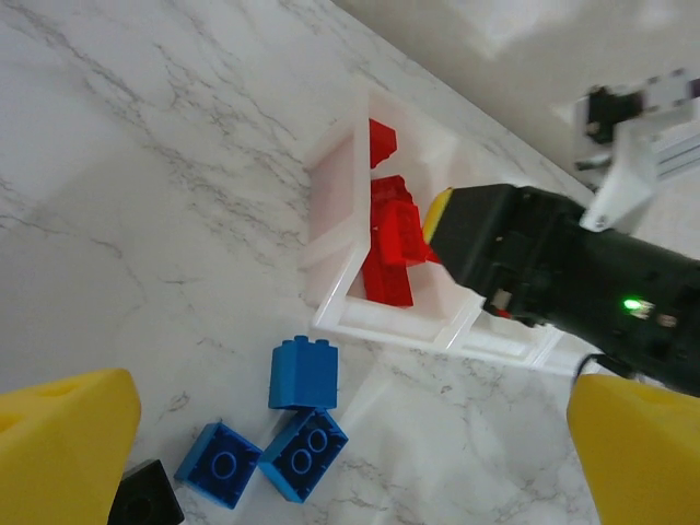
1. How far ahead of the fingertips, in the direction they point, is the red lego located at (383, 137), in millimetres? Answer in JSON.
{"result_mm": 263}
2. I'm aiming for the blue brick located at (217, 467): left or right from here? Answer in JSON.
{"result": "left"}
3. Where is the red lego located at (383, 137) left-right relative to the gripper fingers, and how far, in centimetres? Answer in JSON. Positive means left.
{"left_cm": -2.1}
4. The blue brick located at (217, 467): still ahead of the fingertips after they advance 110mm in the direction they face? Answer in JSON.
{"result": false}
